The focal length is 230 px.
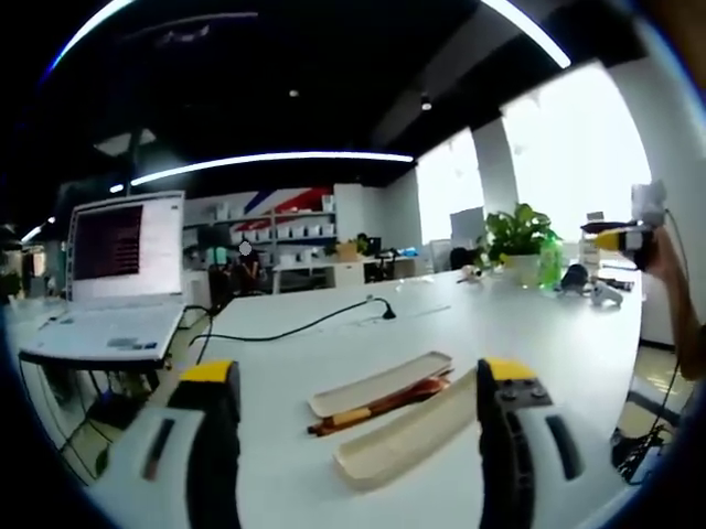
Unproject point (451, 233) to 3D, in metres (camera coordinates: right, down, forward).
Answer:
(1.309, -0.415, 3.123)

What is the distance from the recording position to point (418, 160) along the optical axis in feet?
13.031

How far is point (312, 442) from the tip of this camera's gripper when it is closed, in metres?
0.167

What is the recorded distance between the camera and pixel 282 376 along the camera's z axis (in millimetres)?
337

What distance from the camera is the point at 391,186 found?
497.6 centimetres

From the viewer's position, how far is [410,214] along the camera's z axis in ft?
14.489

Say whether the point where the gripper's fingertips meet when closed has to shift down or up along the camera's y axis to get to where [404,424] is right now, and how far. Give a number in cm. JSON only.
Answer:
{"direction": "down", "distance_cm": 13.4}

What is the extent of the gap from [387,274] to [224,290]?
2.636m

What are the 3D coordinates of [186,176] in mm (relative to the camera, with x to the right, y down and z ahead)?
(-3493, -1717, 3470)

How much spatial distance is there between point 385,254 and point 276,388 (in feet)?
9.261

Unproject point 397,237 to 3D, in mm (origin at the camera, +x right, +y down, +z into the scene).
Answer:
(797, -524, 4883)

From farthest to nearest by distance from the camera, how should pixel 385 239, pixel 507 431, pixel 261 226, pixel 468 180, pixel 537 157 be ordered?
1. pixel 385 239
2. pixel 261 226
3. pixel 468 180
4. pixel 537 157
5. pixel 507 431

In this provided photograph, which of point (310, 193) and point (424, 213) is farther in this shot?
point (310, 193)

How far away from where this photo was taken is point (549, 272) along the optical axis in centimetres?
67.5

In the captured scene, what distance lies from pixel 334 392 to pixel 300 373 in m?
0.089

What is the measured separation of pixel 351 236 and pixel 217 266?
2.824m

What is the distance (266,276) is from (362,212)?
98.60 inches

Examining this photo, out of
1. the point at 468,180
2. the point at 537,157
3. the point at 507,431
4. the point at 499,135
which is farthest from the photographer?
the point at 468,180

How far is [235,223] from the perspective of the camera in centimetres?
426.1

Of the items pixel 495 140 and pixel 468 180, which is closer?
pixel 495 140

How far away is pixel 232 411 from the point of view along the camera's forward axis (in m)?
0.068

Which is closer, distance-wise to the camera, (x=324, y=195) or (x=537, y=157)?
(x=537, y=157)

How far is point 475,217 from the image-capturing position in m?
2.712

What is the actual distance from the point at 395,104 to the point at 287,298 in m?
2.676

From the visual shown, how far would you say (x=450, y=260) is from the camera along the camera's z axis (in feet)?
5.952

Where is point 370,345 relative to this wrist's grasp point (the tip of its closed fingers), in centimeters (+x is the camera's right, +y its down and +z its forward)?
(2.3, 12.1, 33.0)

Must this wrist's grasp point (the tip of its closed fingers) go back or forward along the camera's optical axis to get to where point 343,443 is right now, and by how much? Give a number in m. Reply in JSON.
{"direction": "forward", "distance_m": 0.062}
